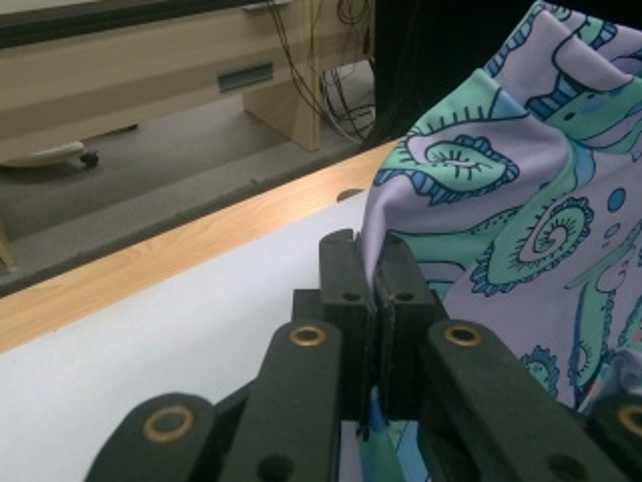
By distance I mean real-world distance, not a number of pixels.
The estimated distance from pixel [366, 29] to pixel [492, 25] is 0.623 m.
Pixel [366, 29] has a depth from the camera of 1.683 m.
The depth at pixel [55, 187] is 1.648 m.
